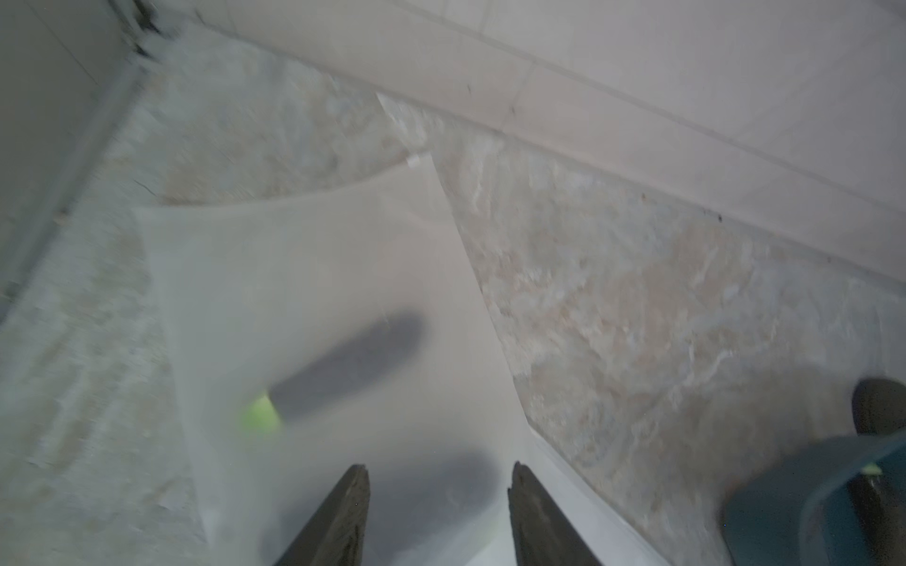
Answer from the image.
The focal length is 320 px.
[request] How far would the fingers have to move in a straight line to touch the teal bin seen at x=791, y=521?
[reply] 36.3 cm
